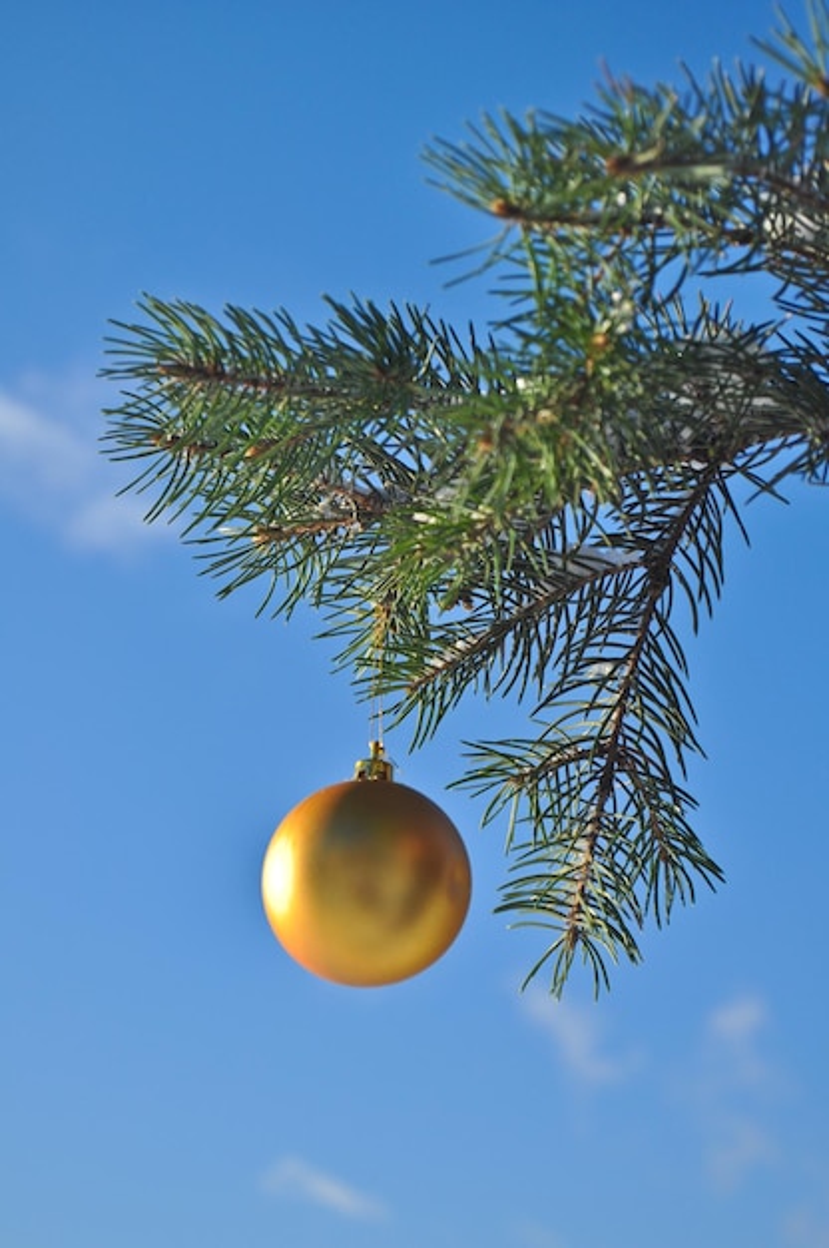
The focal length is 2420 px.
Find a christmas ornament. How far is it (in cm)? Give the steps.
Pixel: (365, 880)
Endpoints: (351, 985), (381, 746)
Size in pixels = √((381 − 351)² + (985 − 746)²) = 241 px
Actual size ≈ 6.9 cm
Distance = focal length × actual size ÷ size in pixels = 2420 × 6.9 ÷ 241 = 69.3 cm
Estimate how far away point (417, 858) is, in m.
0.692
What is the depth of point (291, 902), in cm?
69.6
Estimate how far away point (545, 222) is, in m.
0.568
